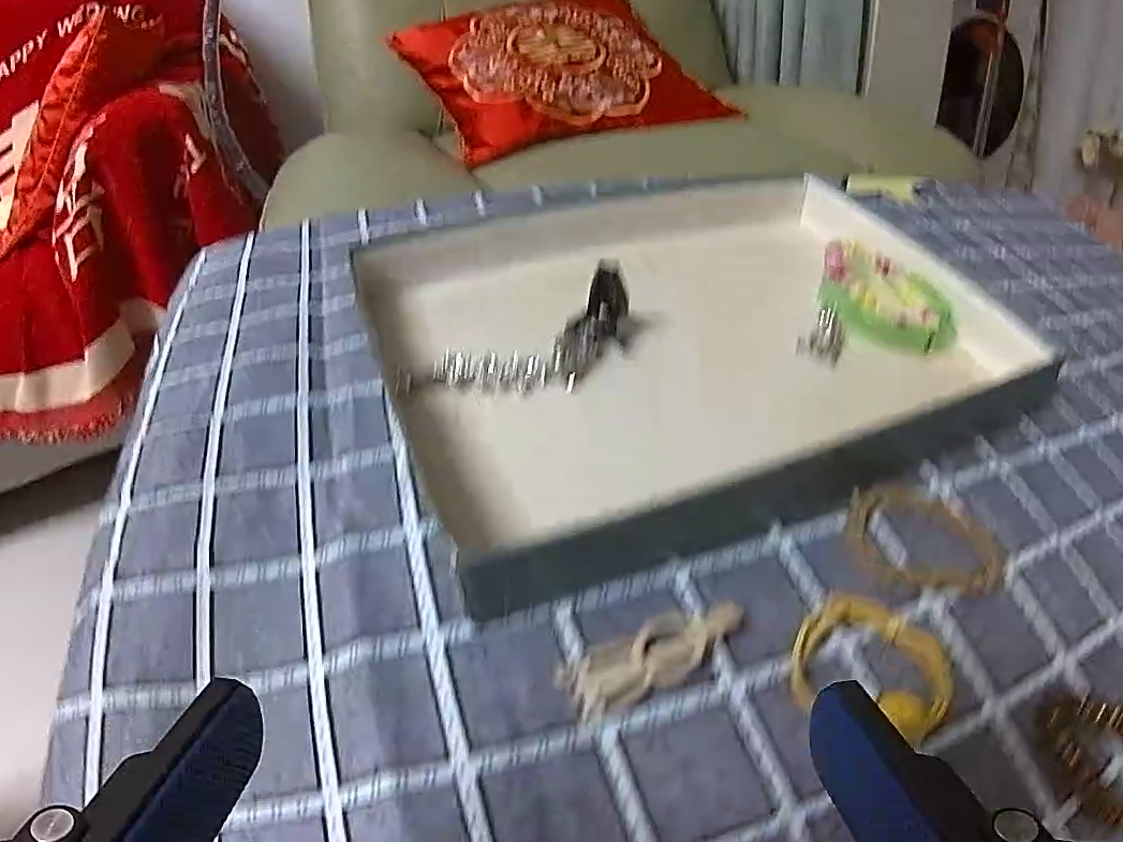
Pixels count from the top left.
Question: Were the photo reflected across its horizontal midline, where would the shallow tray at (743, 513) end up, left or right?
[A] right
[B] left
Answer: A

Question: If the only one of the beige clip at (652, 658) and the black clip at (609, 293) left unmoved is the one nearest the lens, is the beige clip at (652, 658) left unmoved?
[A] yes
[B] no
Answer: A

